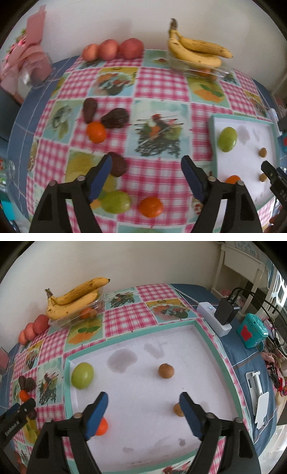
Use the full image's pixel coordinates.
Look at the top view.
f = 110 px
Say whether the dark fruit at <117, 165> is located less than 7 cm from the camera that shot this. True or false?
False.

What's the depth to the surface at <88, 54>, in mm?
Approximately 281 mm.

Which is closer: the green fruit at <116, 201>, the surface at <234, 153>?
The green fruit at <116, 201> is closest.

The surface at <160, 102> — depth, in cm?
About 22.5 cm.

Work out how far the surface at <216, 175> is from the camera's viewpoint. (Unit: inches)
Maybe 5.4 in.

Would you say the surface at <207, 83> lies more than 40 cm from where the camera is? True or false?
False.

